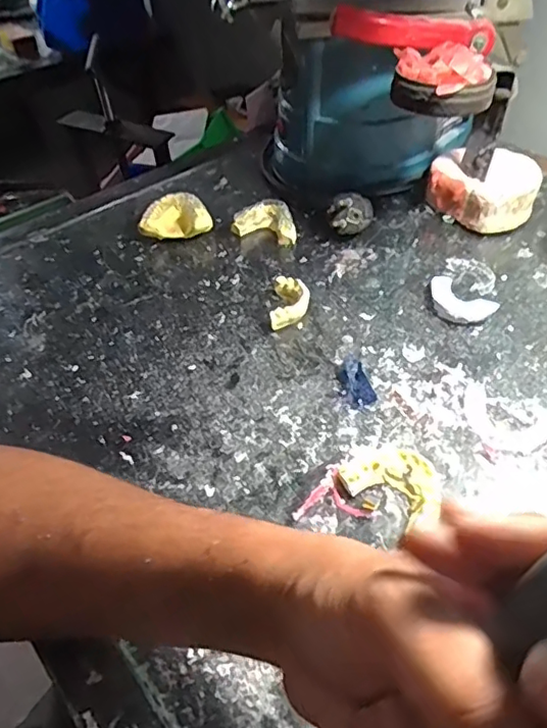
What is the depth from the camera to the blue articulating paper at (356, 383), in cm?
40.1
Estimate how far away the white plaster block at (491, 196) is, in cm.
52.3
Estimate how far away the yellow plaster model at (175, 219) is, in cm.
54.0
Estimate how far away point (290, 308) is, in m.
0.446
